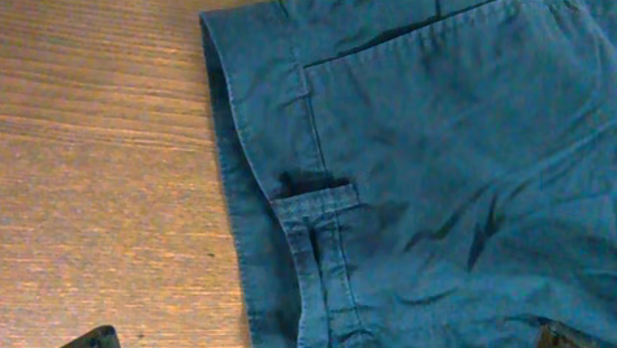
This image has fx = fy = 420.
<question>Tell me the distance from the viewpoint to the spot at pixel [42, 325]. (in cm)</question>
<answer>20.9</answer>
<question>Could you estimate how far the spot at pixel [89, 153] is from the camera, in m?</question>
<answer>0.223</answer>
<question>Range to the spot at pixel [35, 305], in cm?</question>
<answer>21.0</answer>
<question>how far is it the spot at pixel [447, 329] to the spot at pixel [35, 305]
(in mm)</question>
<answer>215</answer>
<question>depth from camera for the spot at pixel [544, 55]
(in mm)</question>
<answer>258</answer>
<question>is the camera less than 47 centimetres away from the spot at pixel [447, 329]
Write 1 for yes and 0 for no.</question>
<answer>1</answer>
